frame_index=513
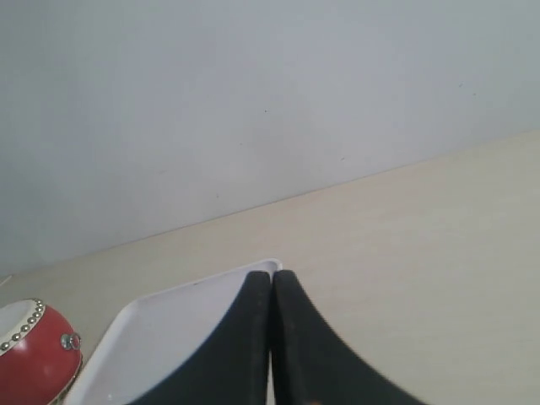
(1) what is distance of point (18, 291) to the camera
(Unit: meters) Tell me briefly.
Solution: Its depth is about 0.878 m.
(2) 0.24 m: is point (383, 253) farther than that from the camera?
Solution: Yes
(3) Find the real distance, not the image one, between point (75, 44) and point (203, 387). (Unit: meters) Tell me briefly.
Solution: My estimate is 0.715 m.
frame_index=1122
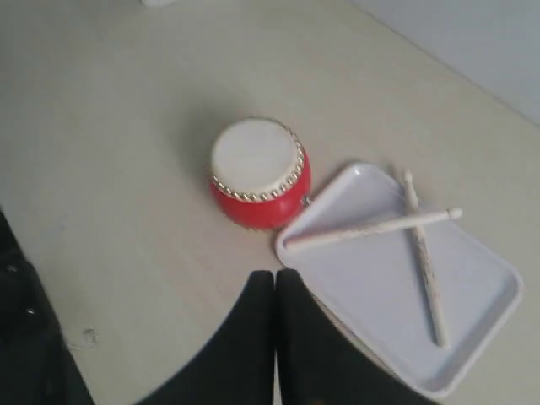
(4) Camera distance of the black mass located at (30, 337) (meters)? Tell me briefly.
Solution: It's 0.525 m away.
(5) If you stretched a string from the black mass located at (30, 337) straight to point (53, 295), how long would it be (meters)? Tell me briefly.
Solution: The distance is about 0.067 m.
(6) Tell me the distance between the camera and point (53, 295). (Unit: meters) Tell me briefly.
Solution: About 0.579 m from the camera.
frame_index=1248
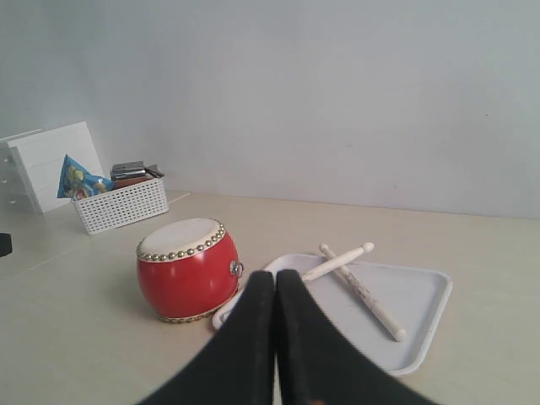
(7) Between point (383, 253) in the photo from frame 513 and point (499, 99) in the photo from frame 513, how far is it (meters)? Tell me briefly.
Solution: I'd say 0.297 m.
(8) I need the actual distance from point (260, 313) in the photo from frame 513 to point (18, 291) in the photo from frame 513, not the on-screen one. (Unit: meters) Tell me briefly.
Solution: About 0.963 m apart.
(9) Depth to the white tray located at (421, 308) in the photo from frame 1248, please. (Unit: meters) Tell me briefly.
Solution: 0.476 m, roughly.
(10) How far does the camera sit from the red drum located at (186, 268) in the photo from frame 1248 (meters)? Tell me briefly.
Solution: It's 0.523 m away.
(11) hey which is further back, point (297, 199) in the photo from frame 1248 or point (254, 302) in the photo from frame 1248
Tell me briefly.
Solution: It would be point (297, 199) in the photo from frame 1248.
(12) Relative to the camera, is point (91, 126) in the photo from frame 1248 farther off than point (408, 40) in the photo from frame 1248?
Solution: Yes
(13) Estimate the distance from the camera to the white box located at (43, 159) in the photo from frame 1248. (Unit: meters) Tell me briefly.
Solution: 1.272 m or so.
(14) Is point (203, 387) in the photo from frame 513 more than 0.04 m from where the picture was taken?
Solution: Yes
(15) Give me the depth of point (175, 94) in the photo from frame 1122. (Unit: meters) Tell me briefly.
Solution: That's 0.745 m.
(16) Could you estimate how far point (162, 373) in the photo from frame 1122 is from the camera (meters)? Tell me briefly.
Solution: Roughly 0.509 m.
